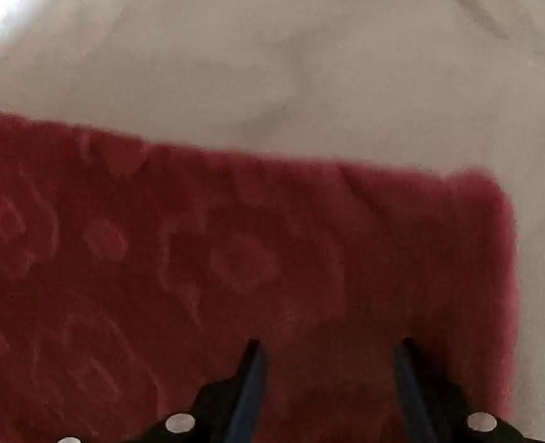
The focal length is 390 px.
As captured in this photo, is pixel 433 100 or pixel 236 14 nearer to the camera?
pixel 433 100

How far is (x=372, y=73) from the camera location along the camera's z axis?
25.8 centimetres

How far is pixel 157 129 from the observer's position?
277 millimetres

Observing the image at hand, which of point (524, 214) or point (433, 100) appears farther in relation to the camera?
point (433, 100)

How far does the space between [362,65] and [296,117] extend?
0.063 meters

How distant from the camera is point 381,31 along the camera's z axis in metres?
0.275

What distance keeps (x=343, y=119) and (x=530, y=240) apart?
0.140m

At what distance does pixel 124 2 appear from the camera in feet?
1.061

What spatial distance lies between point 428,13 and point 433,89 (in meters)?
0.104

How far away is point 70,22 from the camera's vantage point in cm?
32.6

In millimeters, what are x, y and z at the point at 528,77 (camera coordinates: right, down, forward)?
(187, -114, 234)

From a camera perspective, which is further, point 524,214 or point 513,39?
point 513,39

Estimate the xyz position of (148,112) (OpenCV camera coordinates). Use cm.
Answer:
(-9.7, -8.4, 28.4)

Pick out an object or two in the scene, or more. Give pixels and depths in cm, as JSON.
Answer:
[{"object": "white bed", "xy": [331, 29], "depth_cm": 28.4}]

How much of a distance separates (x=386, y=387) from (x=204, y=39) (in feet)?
0.937

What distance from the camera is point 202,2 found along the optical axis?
1.013 feet

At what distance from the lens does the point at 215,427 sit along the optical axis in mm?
80

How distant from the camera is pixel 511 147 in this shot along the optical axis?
19.4 cm
